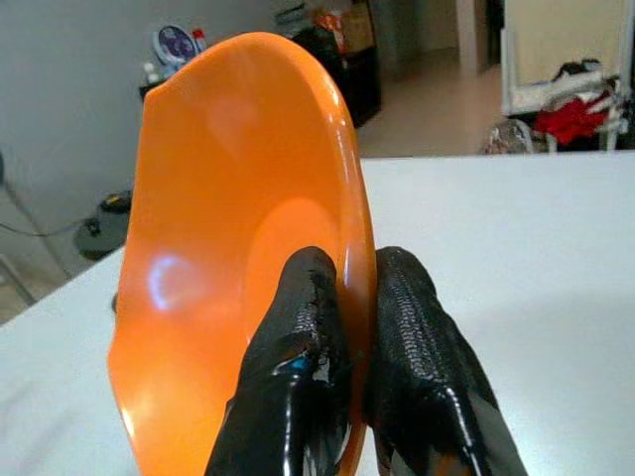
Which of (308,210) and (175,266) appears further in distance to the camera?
(175,266)

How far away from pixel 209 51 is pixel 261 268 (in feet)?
0.31

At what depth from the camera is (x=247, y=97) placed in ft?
0.48

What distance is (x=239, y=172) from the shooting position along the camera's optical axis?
0.593ft

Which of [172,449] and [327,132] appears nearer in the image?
[327,132]

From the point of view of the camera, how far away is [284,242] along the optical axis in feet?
0.56

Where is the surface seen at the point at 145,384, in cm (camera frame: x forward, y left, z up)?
(20.7, 8.9, -7.8)

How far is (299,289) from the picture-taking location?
72 millimetres

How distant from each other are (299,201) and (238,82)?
0.05 metres

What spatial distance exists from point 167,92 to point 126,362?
0.460ft

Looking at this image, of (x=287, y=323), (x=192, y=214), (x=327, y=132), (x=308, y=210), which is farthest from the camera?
(x=192, y=214)

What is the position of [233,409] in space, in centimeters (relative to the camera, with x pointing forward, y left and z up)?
(6.2, 1.3, -2.7)

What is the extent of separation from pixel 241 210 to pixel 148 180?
0.05 metres

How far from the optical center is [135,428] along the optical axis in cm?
19.4

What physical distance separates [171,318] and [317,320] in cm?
17.6

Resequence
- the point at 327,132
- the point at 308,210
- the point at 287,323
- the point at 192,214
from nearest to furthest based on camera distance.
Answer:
the point at 287,323 → the point at 327,132 → the point at 308,210 → the point at 192,214

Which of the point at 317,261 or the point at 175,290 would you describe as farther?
the point at 175,290

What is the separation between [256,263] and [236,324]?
0.119 ft

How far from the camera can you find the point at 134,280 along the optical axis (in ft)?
0.72

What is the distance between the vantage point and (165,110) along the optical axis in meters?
0.18

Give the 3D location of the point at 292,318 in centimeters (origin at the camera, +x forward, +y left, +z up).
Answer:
(6.6, 0.4, -1.4)

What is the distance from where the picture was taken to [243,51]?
0.13 meters

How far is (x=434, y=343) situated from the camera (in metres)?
0.06
